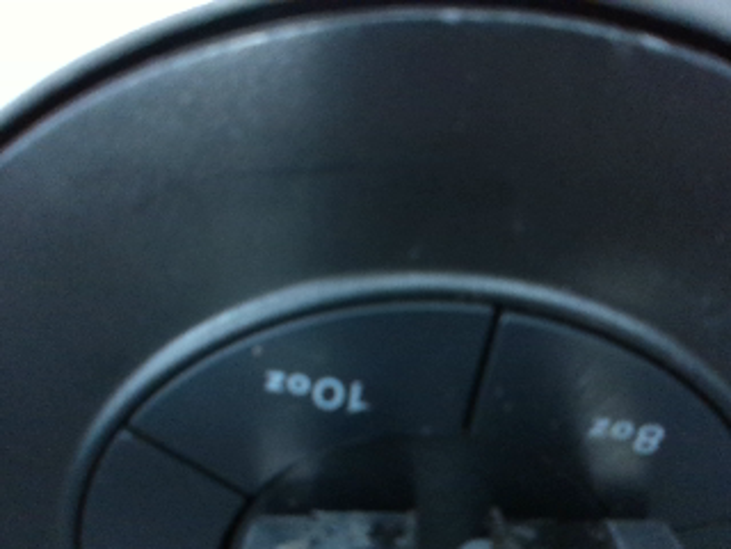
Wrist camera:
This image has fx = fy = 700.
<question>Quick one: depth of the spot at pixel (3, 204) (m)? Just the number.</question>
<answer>0.052</answer>
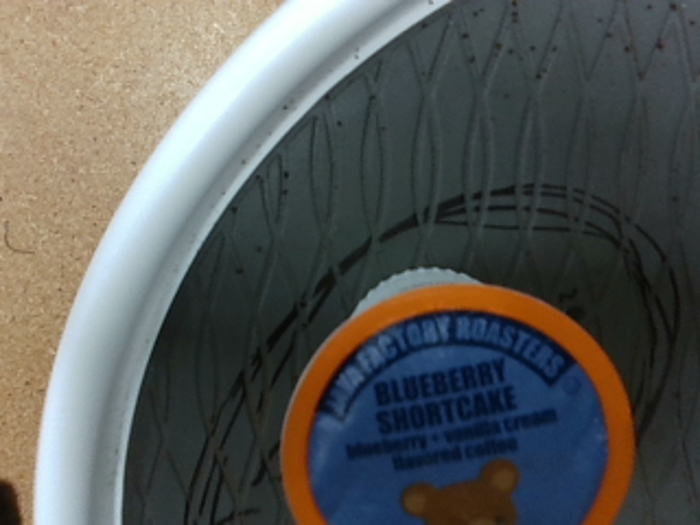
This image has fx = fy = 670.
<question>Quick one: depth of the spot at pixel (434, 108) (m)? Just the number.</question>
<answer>0.128</answer>
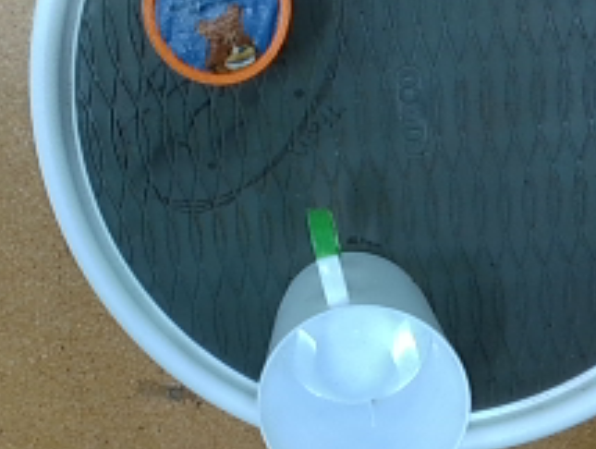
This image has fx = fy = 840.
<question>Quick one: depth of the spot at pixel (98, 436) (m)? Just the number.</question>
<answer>0.587</answer>
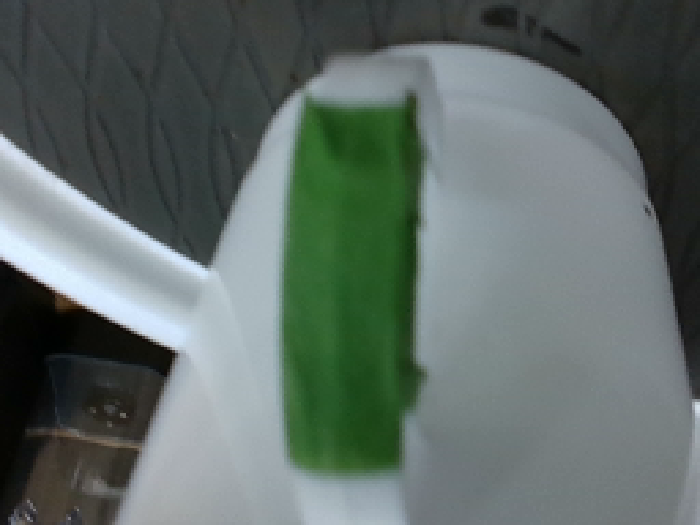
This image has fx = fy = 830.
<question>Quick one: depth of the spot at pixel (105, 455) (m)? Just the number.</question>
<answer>0.521</answer>
